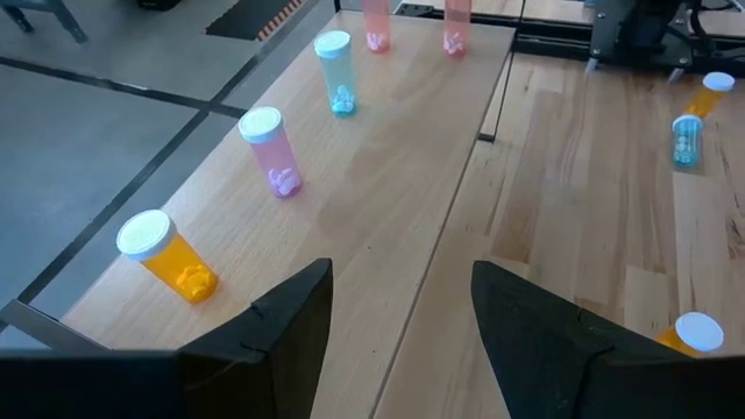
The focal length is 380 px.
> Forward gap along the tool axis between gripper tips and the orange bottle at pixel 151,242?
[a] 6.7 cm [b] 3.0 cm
[a]
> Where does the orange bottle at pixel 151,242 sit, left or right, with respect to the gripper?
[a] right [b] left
[b]
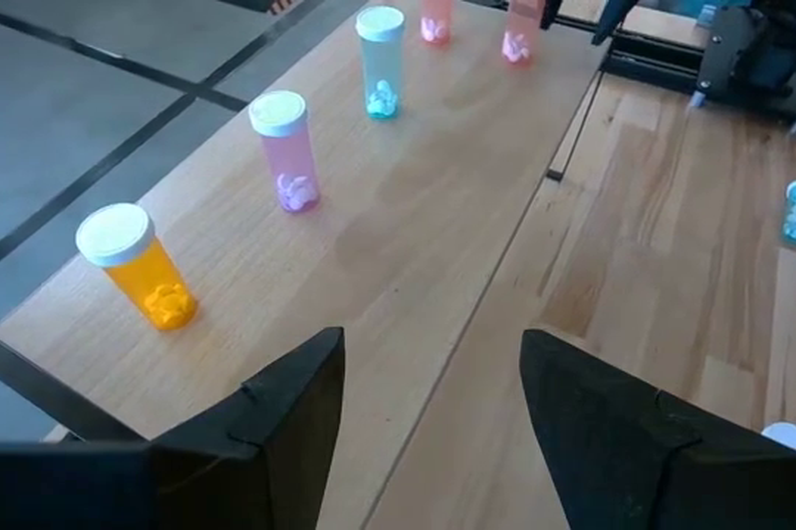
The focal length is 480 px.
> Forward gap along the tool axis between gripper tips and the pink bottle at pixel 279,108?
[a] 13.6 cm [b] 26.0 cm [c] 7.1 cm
[a]
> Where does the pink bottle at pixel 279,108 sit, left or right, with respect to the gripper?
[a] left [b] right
[a]
